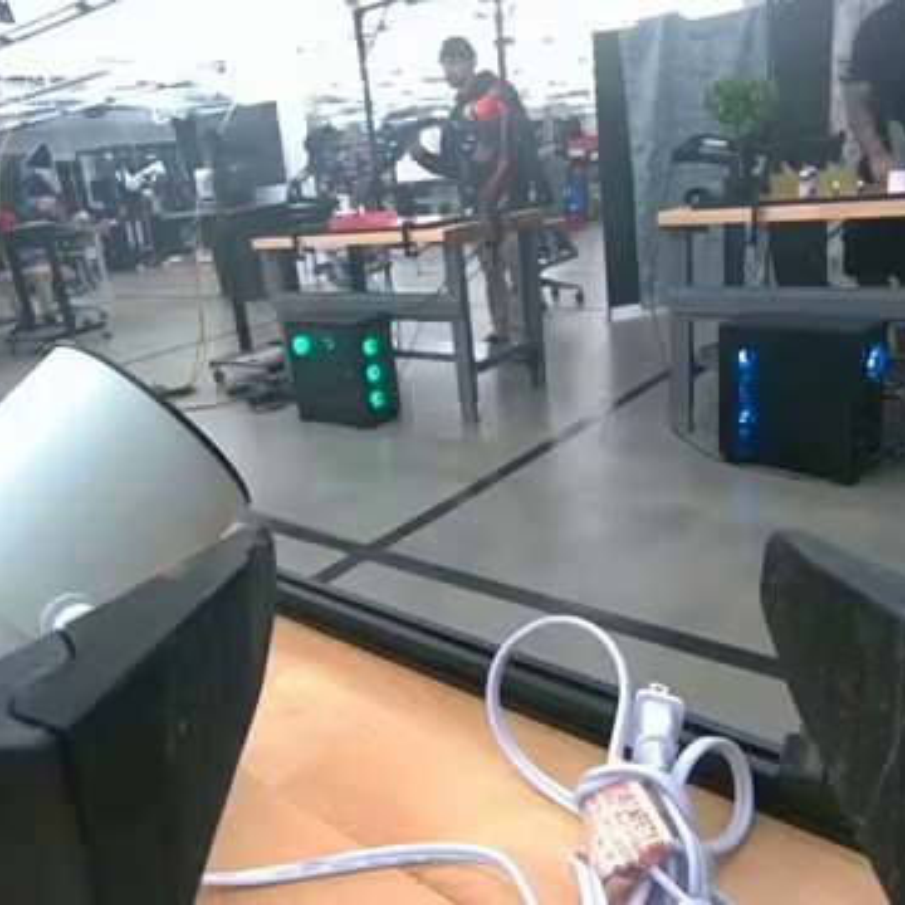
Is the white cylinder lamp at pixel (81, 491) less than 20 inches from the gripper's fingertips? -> yep
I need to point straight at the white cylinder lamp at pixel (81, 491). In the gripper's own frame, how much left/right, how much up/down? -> left: 5.4 inches; down: 2.2 inches
